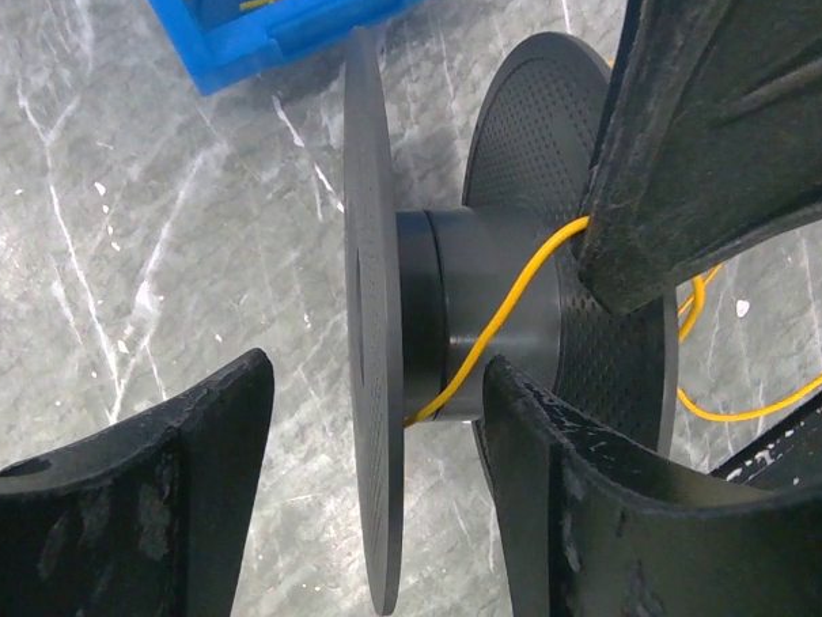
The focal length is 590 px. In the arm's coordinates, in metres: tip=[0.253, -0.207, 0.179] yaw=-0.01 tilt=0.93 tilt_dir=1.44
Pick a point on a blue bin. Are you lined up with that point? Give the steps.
Blue bin: at (231, 42)
Where the gripper would land if it went straight down: (376, 363)
Gap right in the picture ~ -0.053 m
Gap up in the picture ~ 0.130 m
Picture right, in the arm's axes = (cos(yaw), sin(yaw)) = (cos(-0.01), sin(-0.01)) = (1.000, -0.010)
Picture up, in the arm's axes = (-sin(yaw), cos(yaw)) = (0.010, 1.000)
Move = gap right * picture right + gap up * picture up = -0.053 * (1.000, -0.010) + 0.130 * (0.010, 1.000) = (-0.052, 0.131) m
Goal = tip + move = (0.253, -0.207) + (-0.052, 0.131) = (0.201, -0.076) m
Length of the move = sqrt((-0.052)**2 + 0.131**2) = 0.141 m
Lined up (within 0.02 m)? 0.141 >= 0.02, so no
